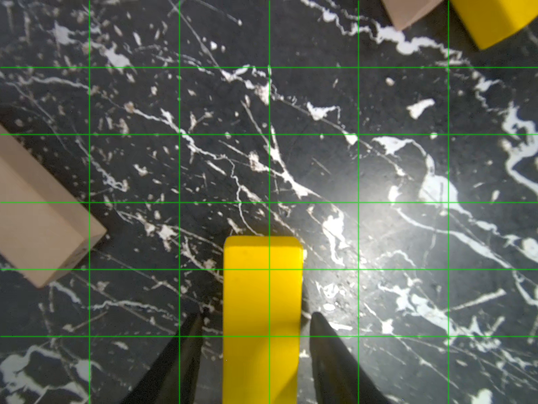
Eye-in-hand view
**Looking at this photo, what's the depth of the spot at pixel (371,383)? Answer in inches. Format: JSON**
{"value_in": 2.6}

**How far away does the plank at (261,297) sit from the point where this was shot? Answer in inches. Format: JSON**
{"value_in": 3.0}

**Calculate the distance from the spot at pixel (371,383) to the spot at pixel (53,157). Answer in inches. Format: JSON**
{"value_in": 5.2}

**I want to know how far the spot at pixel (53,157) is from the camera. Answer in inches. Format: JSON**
{"value_in": 3.4}

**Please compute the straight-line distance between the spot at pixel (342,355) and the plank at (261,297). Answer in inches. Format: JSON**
{"value_in": 1.2}

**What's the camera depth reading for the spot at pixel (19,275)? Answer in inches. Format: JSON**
{"value_in": 3.6}

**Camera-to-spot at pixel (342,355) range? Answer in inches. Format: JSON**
{"value_in": 2.9}

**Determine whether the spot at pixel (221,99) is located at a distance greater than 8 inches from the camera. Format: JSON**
{"value": false}

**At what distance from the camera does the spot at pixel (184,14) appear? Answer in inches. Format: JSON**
{"value_in": 3.3}

